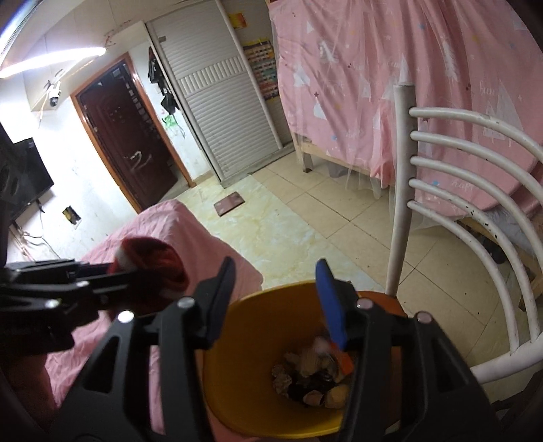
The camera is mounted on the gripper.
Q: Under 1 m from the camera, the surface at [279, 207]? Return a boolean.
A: false
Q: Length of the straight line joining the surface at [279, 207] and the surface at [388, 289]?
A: 1.20 m
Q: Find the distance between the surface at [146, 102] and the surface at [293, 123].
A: 1.76 m
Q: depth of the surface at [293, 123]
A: 1.51 m
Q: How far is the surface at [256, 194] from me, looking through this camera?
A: 1.82 m
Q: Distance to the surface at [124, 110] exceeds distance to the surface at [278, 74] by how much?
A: 0.70 m
